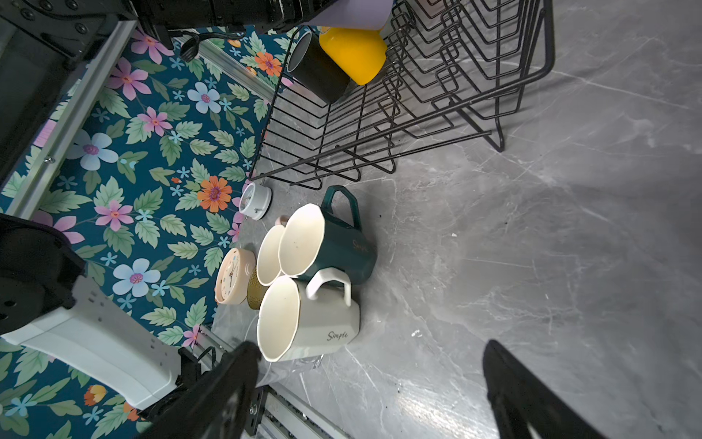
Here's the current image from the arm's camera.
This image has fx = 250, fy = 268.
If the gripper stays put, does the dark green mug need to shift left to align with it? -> no
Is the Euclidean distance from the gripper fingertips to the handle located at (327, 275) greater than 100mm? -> yes
